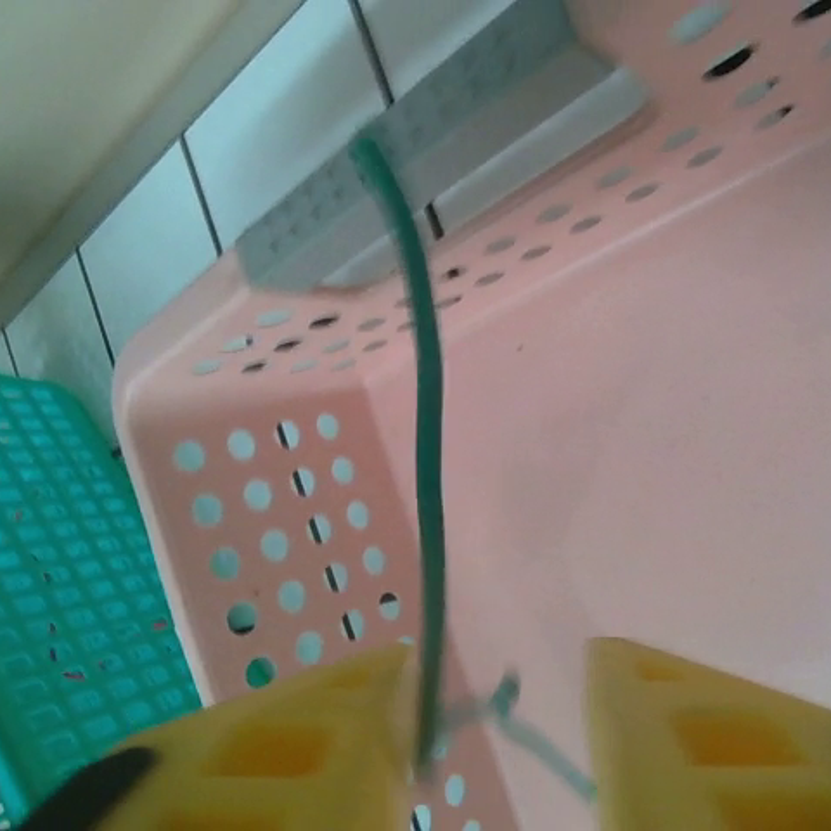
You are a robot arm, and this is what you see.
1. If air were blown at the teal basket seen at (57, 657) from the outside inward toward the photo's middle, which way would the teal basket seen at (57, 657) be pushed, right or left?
right
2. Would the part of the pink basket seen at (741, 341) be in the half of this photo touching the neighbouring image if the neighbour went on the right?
yes
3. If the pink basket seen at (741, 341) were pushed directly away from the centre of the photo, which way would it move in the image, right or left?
right
